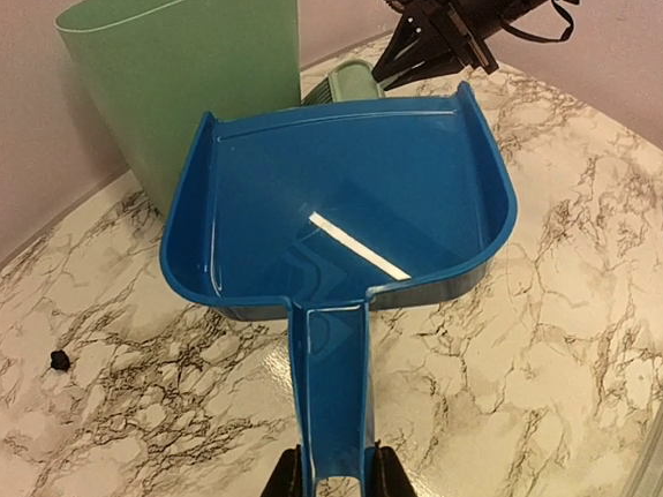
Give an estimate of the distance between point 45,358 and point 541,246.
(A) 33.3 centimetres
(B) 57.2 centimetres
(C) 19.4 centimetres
(B)
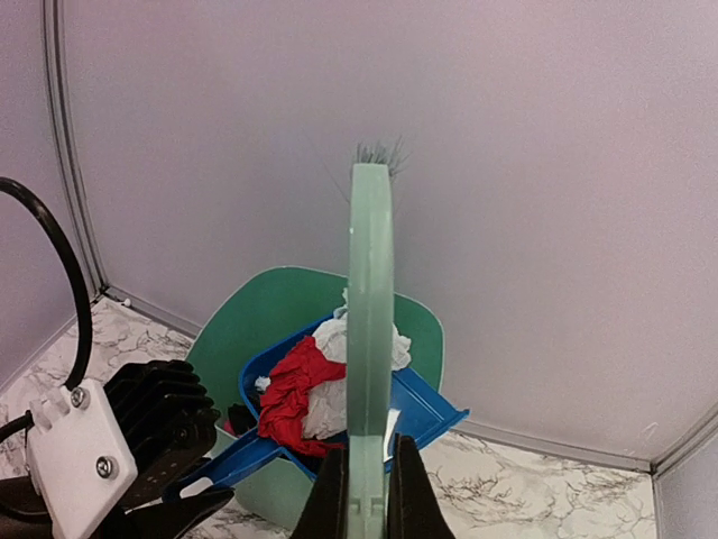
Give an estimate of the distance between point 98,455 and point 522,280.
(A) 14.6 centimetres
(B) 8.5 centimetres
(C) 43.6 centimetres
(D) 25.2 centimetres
(C)
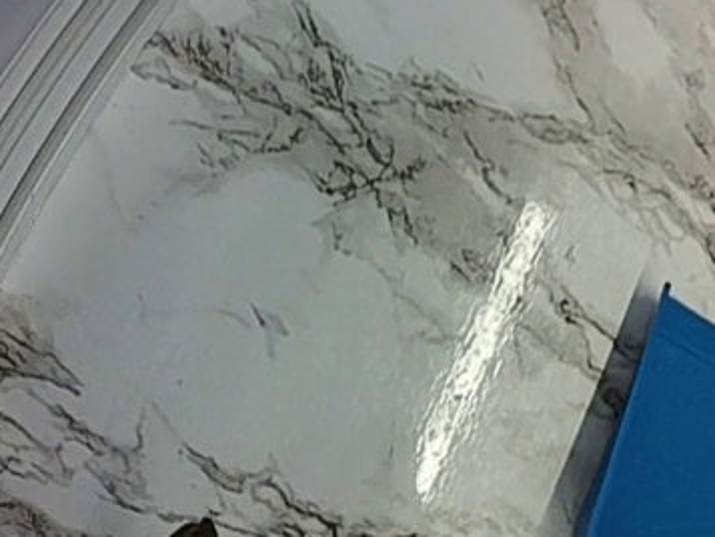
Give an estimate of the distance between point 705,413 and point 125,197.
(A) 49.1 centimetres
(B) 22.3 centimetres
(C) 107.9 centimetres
(B)
